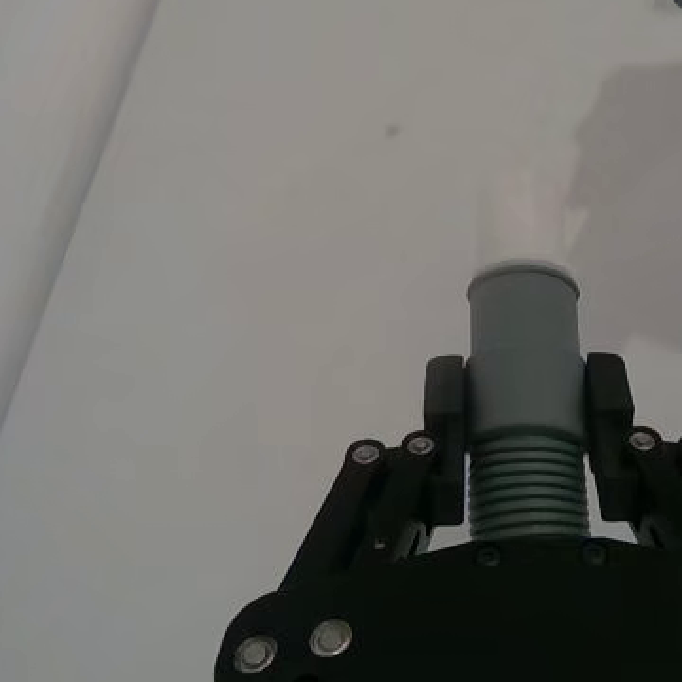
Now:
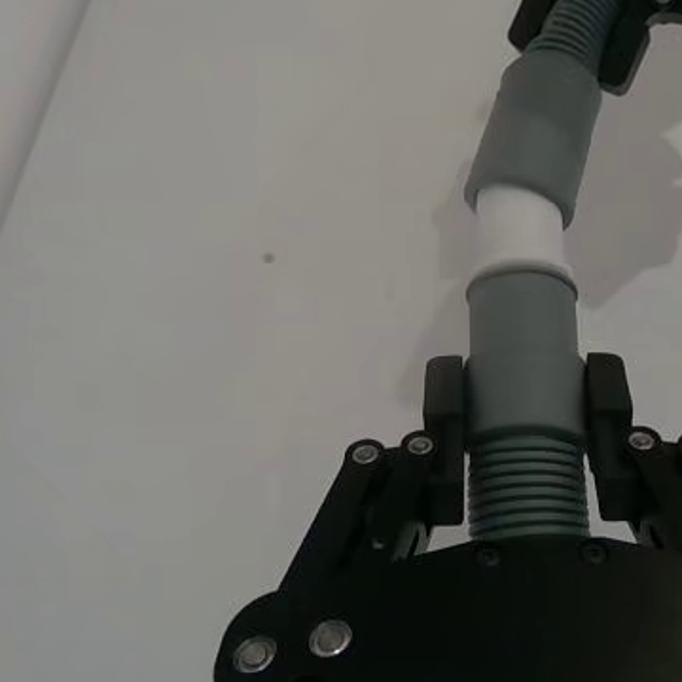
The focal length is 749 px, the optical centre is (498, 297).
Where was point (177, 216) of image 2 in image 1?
[318, 68]
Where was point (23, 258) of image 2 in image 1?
[165, 102]
